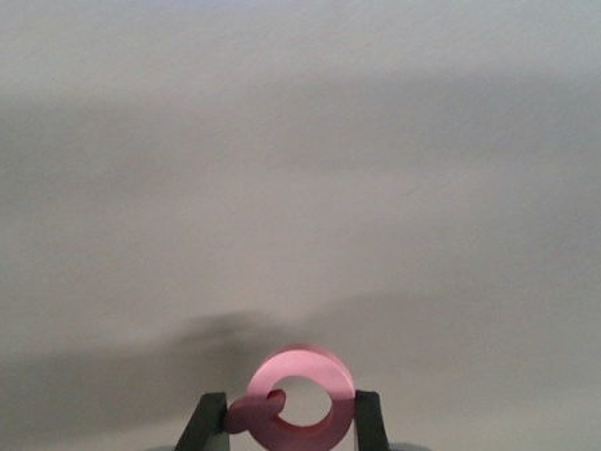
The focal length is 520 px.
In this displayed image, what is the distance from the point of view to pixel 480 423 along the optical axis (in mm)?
236

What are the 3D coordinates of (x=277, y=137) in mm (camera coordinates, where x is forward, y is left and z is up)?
(171, 8, 29)

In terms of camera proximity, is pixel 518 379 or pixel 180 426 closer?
pixel 180 426

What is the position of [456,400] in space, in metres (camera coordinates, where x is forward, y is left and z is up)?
(0.227, -0.070, -0.078)

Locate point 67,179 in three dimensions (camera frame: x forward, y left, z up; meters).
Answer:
(0.162, 0.071, 0.014)

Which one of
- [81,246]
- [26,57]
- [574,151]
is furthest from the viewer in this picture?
[574,151]

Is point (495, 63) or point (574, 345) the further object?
point (574, 345)

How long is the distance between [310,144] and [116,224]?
2.69 inches

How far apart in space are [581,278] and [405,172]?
0.100 metres

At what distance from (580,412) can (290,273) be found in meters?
0.171

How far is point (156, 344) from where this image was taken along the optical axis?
187 millimetres

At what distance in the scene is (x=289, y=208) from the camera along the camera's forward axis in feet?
0.590

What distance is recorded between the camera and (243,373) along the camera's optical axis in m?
0.198

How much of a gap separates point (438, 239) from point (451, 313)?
0.114 feet

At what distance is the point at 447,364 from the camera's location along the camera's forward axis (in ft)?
0.718

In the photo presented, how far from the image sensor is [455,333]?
0.214 meters

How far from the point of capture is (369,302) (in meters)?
0.200

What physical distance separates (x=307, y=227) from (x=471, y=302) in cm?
7.9

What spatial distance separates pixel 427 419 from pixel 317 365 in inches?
4.20

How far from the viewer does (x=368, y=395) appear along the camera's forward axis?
15.1 cm

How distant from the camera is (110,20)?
150 mm

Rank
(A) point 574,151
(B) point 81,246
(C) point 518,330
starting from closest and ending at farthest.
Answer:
(B) point 81,246 < (A) point 574,151 < (C) point 518,330
